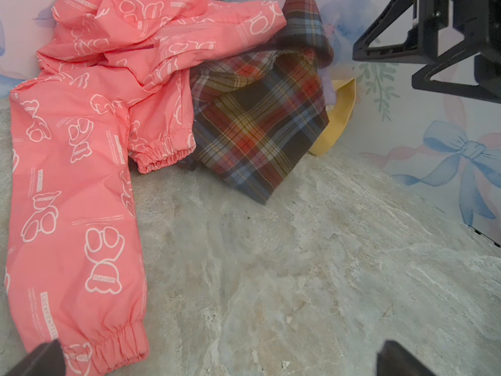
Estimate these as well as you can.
The plaid cloth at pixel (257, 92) is located 35.7 cm from the end effector's fingertips.
